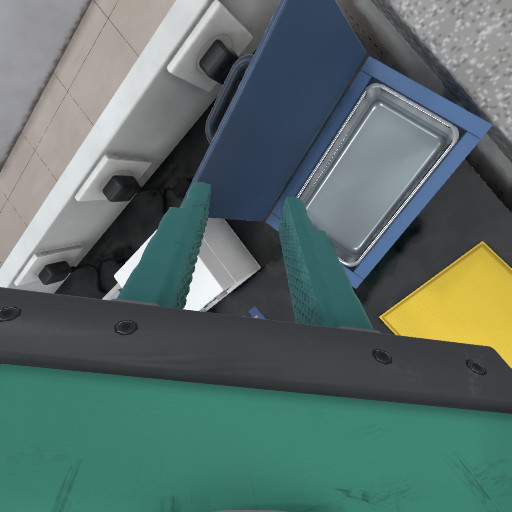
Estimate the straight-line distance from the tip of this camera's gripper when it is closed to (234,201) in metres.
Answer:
0.082

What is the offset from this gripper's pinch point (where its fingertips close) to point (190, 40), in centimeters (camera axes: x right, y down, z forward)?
(-6.1, -19.1, 13.1)

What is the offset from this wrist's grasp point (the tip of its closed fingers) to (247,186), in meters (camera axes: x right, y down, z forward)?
(-0.001, -0.030, 0.078)

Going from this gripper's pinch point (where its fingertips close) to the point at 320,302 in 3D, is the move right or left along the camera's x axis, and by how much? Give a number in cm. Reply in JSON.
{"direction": "right", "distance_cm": 2.8}

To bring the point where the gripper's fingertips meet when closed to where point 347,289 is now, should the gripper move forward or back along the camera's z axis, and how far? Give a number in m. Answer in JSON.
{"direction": "back", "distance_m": 0.086}

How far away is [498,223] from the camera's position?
0.364m

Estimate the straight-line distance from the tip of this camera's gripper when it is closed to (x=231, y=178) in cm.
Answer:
6.5

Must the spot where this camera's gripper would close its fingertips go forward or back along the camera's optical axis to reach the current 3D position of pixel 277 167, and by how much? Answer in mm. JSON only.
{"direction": "forward", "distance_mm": 91}

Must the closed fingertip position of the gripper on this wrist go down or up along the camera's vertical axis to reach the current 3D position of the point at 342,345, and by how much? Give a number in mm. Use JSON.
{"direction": "down", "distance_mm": 51}

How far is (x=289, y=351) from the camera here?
0.240ft

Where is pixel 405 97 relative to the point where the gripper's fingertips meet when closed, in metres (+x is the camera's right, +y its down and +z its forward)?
(0.133, -0.104, 0.072)

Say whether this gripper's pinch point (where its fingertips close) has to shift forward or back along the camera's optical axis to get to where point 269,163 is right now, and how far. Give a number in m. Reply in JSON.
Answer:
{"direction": "forward", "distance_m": 0.078}

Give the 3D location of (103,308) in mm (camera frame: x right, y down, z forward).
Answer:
(-35, 12, 75)

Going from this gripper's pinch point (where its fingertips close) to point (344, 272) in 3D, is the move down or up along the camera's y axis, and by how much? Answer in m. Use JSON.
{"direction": "down", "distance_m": 0.037}

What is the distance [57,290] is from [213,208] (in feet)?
1.873

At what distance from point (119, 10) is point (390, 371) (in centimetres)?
181.8

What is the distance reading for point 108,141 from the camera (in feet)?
1.306

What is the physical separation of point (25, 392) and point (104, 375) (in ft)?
0.039

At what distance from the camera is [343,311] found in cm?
10.7

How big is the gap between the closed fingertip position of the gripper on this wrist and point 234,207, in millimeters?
87
